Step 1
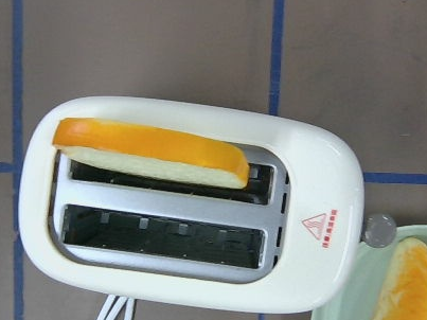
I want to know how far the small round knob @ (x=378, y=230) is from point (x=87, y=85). The estimated distance from point (x=87, y=85) to the small round knob @ (x=378, y=230) is 30 cm.
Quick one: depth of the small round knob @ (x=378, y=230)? The distance from the camera to the small round knob @ (x=378, y=230) comes out to 33 cm.
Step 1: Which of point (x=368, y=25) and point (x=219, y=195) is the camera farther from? Of point (x=368, y=25) and point (x=219, y=195), the camera is farther from point (x=368, y=25).
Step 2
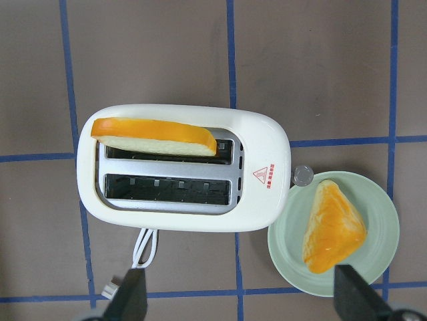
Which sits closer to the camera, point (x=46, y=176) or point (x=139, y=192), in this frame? Of the two, point (x=46, y=176) and point (x=139, y=192), the one nearest the camera is point (x=139, y=192).
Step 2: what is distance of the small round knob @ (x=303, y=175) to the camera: The z-distance from the camera to the small round knob @ (x=303, y=175) is 33 cm.
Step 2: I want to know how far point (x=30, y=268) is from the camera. Point (x=30, y=268) appears at a camera distance of 51 cm.
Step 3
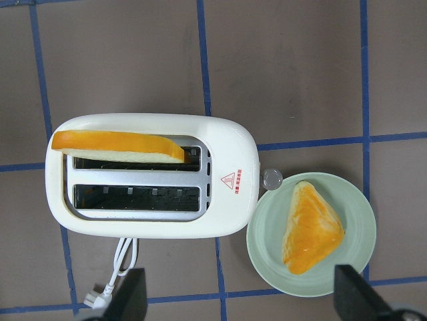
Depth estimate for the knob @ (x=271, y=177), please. Seen from the camera, the knob @ (x=271, y=177) lies at a depth of 34 cm.
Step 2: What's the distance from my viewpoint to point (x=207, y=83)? Point (x=207, y=83) has a depth from the camera of 47 cm.
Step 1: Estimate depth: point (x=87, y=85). Point (x=87, y=85) is at a depth of 48 cm.
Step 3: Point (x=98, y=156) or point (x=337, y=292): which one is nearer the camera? Comparing point (x=98, y=156) with point (x=337, y=292), the nearer to the camera is point (x=337, y=292).
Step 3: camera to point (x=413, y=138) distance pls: The depth of point (x=413, y=138) is 48 cm.
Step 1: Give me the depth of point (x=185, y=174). Point (x=185, y=174) appears at a camera distance of 28 cm.
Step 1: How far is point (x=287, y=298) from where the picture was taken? The estimated depth of point (x=287, y=298) from the camera is 31 cm.
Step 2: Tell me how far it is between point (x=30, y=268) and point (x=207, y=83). The straight-line distance between point (x=30, y=268) and point (x=207, y=83) is 42 cm.
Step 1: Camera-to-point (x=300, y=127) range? The z-distance from the camera to point (x=300, y=127) is 31 cm.
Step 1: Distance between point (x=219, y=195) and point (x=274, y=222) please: As the crow flies, point (x=219, y=195) to point (x=274, y=222) is 4 cm.
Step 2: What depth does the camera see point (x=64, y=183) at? Point (x=64, y=183) lies at roughly 49 cm from the camera.
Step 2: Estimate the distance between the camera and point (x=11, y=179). The camera sees point (x=11, y=179) at a depth of 49 cm.
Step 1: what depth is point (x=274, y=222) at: Along the camera's viewing axis, point (x=274, y=222) is 32 cm out.
